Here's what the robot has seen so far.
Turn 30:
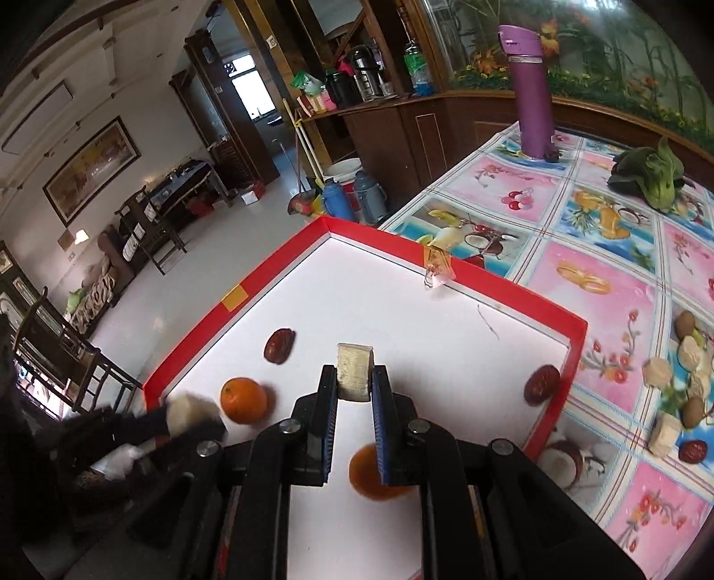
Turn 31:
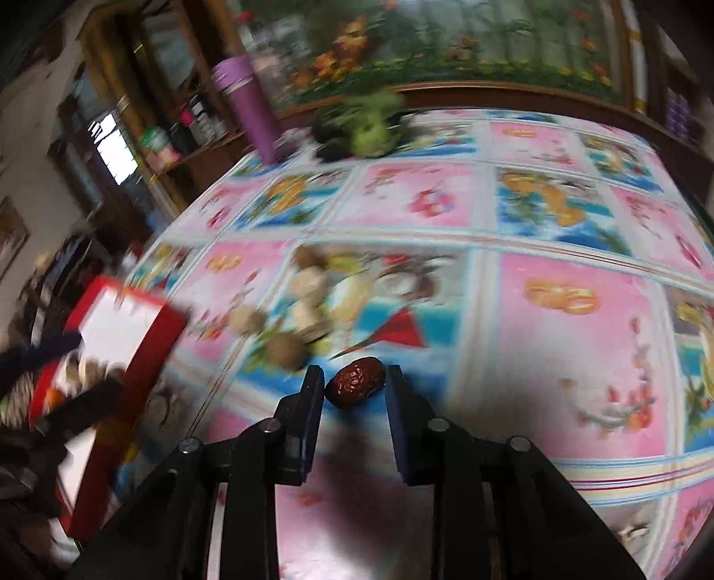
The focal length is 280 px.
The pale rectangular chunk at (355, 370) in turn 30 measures 1.4 centimeters across.
